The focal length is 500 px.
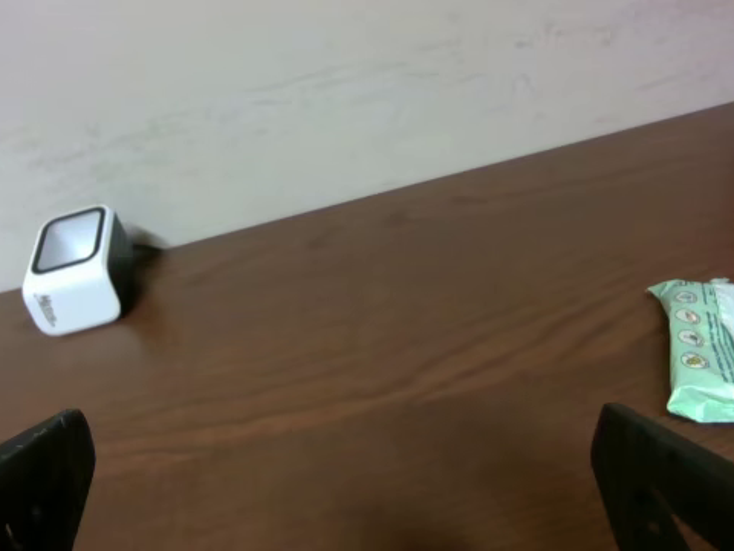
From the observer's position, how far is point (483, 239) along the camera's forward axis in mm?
474

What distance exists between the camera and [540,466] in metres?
0.267

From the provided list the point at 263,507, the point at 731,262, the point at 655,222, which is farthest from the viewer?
the point at 655,222

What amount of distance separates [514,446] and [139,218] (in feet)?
1.656

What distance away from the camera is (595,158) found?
1.873 feet

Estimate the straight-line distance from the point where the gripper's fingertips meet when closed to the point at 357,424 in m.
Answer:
0.229

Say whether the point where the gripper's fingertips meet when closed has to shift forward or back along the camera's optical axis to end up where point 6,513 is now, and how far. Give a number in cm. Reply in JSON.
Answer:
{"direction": "back", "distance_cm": 2.6}

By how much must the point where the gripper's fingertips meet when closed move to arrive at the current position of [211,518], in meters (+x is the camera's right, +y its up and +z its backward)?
(-0.083, -0.105, -0.184)

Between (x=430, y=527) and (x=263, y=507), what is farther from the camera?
(x=263, y=507)

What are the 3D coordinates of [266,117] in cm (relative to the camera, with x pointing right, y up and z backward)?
(-11.4, 17.9, -55.3)

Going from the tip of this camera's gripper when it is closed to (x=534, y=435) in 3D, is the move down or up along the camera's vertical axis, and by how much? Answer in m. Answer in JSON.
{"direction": "down", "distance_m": 0.055}

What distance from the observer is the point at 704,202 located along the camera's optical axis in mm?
447

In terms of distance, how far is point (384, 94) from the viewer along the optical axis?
0.559m

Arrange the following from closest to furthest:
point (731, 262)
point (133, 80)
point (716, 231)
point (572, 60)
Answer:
point (731, 262), point (716, 231), point (133, 80), point (572, 60)

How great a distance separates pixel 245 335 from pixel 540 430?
0.810 ft

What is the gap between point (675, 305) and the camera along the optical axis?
32.1 cm

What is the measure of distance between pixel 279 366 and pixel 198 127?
0.316 metres

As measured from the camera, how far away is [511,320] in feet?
1.212

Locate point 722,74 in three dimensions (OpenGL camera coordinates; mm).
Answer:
(415, 236, -602)

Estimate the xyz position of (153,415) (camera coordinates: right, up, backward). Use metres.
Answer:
(-0.160, -0.105, -0.361)

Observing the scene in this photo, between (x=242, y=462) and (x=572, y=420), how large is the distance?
199 mm

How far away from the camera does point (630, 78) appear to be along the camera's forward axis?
590 millimetres

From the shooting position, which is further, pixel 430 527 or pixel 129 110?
pixel 129 110

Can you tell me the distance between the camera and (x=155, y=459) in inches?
12.75

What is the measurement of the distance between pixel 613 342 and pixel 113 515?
1.094 feet

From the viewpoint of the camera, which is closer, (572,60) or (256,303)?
(256,303)

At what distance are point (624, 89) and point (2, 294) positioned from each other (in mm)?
816
